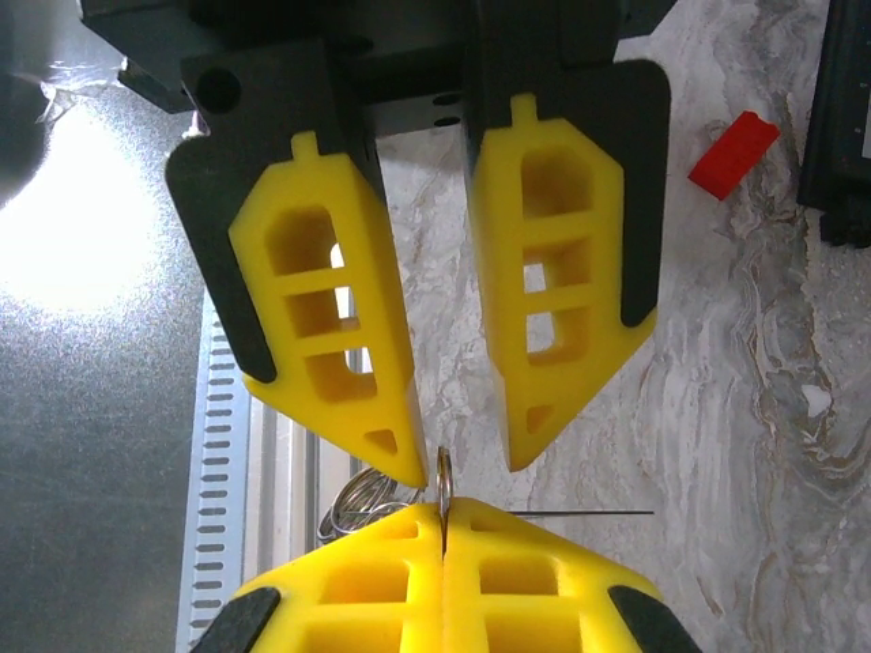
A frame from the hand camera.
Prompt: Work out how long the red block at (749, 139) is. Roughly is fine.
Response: 65 millimeters.

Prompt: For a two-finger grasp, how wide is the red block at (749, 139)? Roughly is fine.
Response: 31 millimeters.

